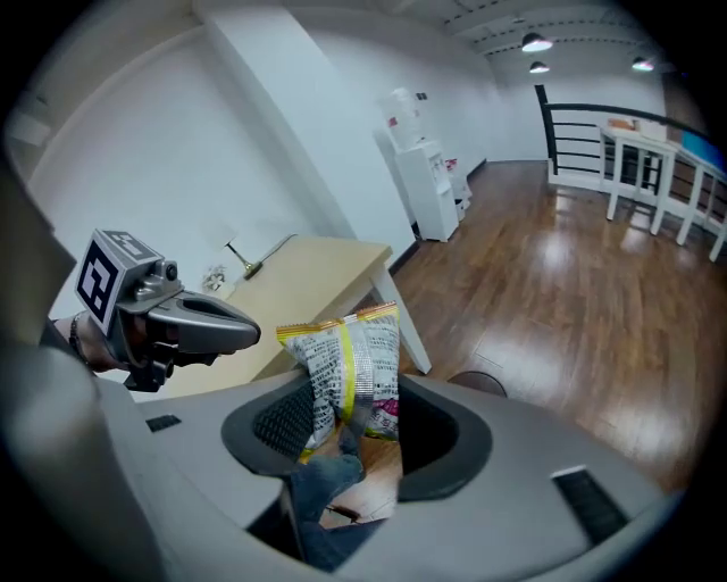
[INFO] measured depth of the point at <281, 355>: 27.5 cm
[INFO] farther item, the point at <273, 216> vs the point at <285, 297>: The point at <273, 216>
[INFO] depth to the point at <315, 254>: 53.1 cm
